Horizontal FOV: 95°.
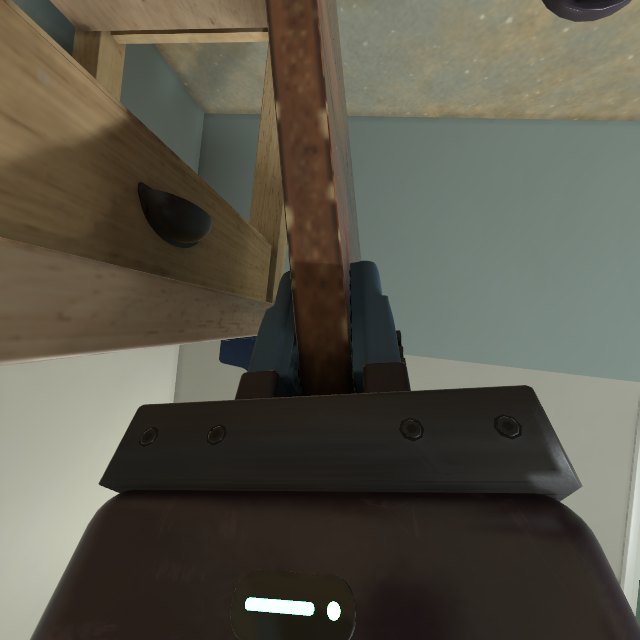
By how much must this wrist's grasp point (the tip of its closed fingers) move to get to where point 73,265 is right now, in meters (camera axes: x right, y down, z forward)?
(-0.122, -0.016, 0.005)

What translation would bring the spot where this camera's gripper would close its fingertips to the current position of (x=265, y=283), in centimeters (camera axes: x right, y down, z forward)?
(-11.6, -6.4, 45.6)

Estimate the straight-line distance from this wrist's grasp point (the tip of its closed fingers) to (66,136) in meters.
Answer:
0.200

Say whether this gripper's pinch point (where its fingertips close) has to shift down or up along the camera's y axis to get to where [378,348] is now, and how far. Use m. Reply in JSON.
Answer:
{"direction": "down", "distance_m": 0.017}

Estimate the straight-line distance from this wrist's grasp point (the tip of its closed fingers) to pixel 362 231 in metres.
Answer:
1.128

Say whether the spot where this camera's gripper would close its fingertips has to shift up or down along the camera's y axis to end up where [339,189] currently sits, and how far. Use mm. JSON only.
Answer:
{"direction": "up", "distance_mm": 39}

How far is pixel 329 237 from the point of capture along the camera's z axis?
3.56 inches

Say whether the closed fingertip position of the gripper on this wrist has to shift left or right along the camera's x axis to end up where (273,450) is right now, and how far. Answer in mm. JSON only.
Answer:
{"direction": "left", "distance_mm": 16}

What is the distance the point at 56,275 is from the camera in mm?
129

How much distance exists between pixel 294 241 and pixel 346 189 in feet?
0.275

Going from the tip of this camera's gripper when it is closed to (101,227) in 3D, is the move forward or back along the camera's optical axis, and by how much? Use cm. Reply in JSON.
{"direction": "forward", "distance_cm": 8.0}

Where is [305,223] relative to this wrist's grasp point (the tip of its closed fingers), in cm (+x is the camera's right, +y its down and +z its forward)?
(-1.1, -2.1, -3.9)

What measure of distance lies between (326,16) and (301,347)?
150 mm

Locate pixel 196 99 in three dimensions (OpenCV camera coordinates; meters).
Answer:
(-0.509, -0.908, 1.202)

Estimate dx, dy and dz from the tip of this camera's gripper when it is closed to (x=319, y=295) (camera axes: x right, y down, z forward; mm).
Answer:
(-7, 2, -40)

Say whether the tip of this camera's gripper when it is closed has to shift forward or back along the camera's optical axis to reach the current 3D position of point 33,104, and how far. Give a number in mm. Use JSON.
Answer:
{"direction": "forward", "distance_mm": 31}

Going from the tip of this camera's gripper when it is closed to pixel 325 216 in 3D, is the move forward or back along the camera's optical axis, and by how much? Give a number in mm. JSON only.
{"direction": "back", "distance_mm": 40}

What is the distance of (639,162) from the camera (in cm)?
106.7

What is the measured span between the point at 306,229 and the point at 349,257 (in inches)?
1.53

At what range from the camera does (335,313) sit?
90 millimetres
